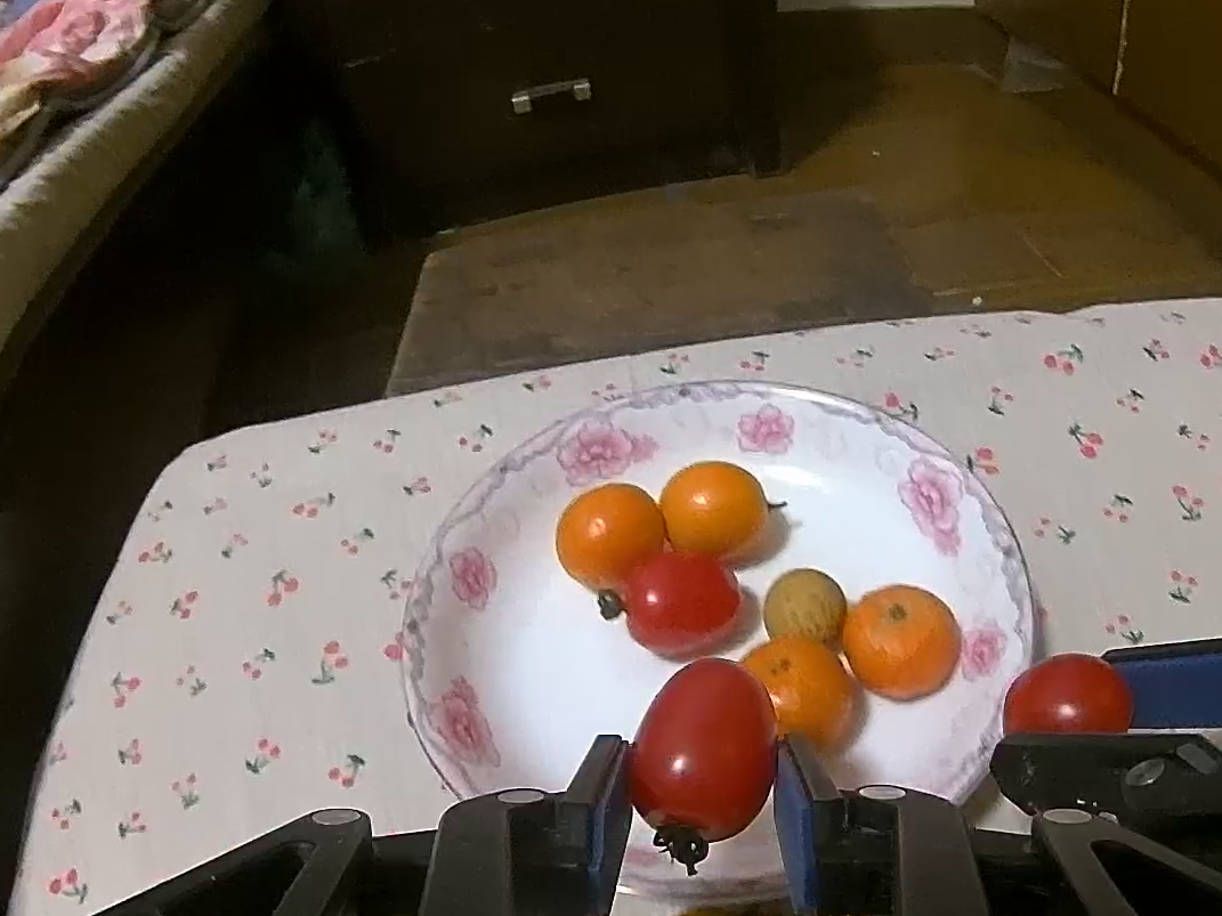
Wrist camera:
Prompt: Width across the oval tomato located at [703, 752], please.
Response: ~0.033 m.

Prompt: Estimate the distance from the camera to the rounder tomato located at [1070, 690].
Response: ~0.165 m.

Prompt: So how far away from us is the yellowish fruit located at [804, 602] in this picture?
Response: ~0.246 m.

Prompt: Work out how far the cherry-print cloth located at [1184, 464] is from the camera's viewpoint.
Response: ~0.303 m.

